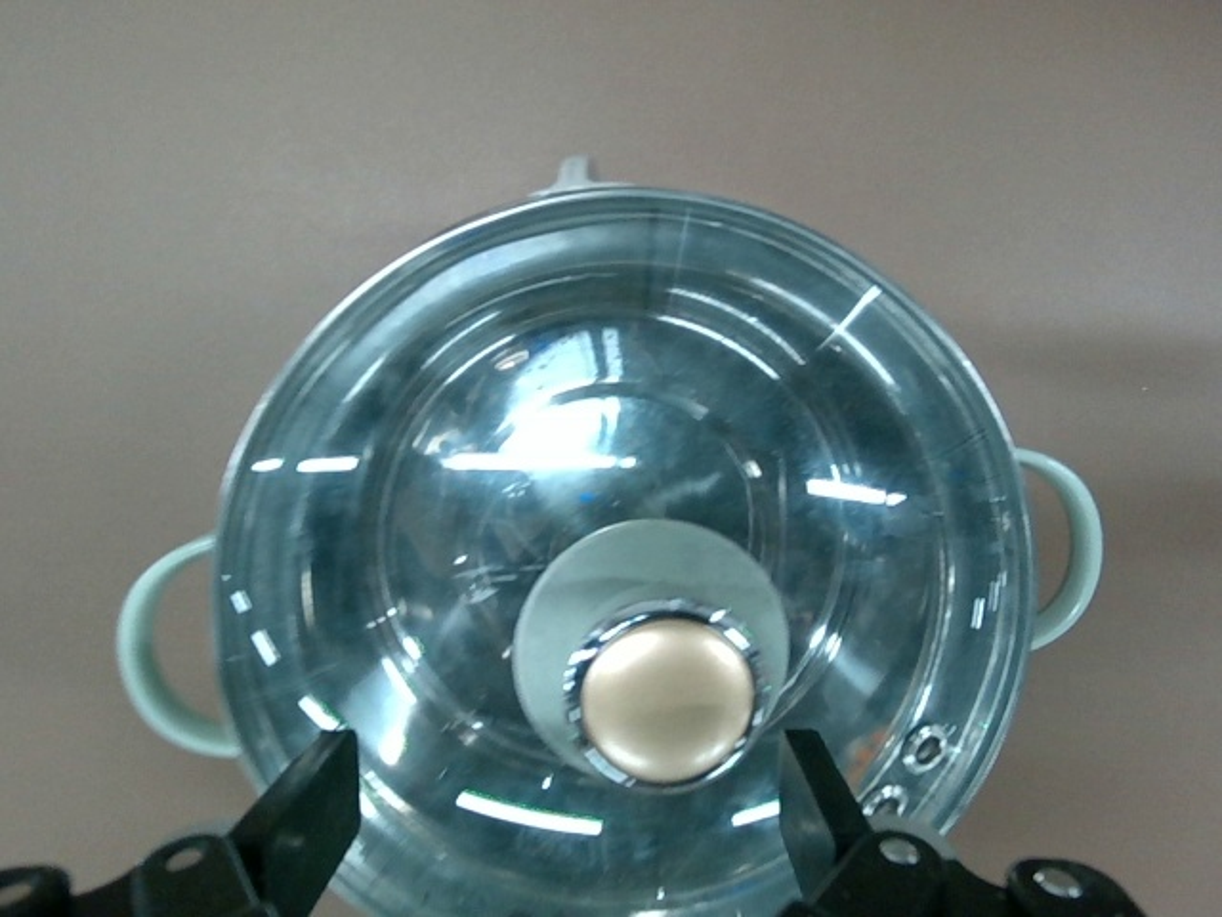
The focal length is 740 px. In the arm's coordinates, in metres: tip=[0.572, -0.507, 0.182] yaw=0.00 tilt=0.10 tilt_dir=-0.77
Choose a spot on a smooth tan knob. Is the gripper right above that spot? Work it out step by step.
Smooth tan knob: pixel (669, 688)
Where the gripper would land: (570, 746)
Gap right in the picture ≈ 0.022 m
Gap up in the picture ≈ 0.016 m
Picture right, in the arm's axes = (cos(yaw), sin(yaw)) = (cos(0.00), sin(0.00)) = (1.000, 0.000)
Picture up, in the arm's axes = (-sin(yaw), cos(yaw)) = (0.000, 1.000)
Move = gap right * picture right + gap up * picture up = 0.022 * (1.000, 0.000) + 0.016 * (0.000, 1.000) = (0.022, 0.016) m
Target = tip + move = (0.572, -0.507) + (0.022, 0.016) = (0.594, -0.491) m
Distance to move = sqrt(0.022^2 + 0.016^2) = 0.027 m
Lined up (within 0.02 m)? 0.027 >= 0.02, so no
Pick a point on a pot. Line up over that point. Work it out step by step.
Pot: pixel (631, 488)
Where the gripper would land: (570, 746)
Gap right in the picture ≈ 0.019 m
Gap up in the picture ≈ 0.050 m
Picture right, in the arm's axes = (cos(yaw), sin(yaw)) = (cos(0.00), sin(0.00)) = (1.000, 0.000)
Picture up, in the arm's axes = (-sin(yaw), cos(yaw)) = (0.000, 1.000)
Move = gap right * picture right + gap up * picture up = 0.019 * (1.000, 0.000) + 0.050 * (0.000, 1.000) = (0.019, 0.050) m
Target = tip + move = (0.572, -0.507) + (0.019, 0.050) = (0.591, -0.457) m
Distance to move = sqrt(0.019^2 + 0.050^2) = 0.053 m
Already lined up (within 0.02 m)? 0.053 >= 0.02, so no
